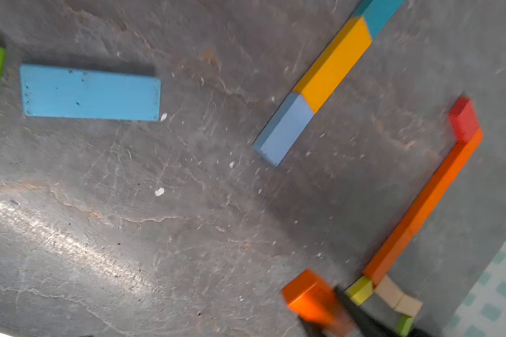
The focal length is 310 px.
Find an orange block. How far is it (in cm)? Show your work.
Position in the image: (311, 298)
Opposite edges: (307, 320), (334, 292)
Span in pixels = sqrt((334 - 307)^2 + (320 - 292)^2) = 39 px
Actual span ≈ 2.8 cm
Depth = focal length * actual span / span in pixels = 310 * 2.8 / 39 = 22.3 cm
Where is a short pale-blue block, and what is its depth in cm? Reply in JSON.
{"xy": [61, 92], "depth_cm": 19.6}
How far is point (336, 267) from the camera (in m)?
0.42
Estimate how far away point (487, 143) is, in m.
0.52
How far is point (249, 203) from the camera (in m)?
0.32
